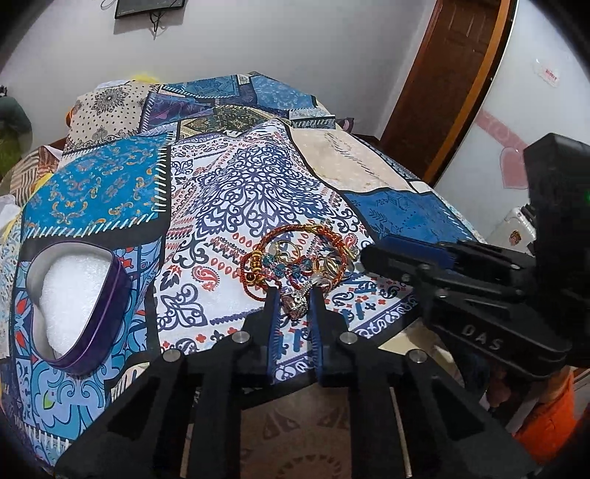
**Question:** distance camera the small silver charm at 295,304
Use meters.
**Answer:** Somewhere near 0.126 m.

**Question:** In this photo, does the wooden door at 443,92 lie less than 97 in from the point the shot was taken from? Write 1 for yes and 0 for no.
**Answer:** 1

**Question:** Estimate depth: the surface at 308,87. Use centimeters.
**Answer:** 142.5 cm from the camera.

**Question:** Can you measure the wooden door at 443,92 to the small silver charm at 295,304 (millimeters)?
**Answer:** My estimate is 2014 mm.

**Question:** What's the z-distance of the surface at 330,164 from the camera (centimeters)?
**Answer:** It's roughly 28.6 cm from the lens.

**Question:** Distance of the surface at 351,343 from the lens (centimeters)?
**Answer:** 7.5 cm from the camera.

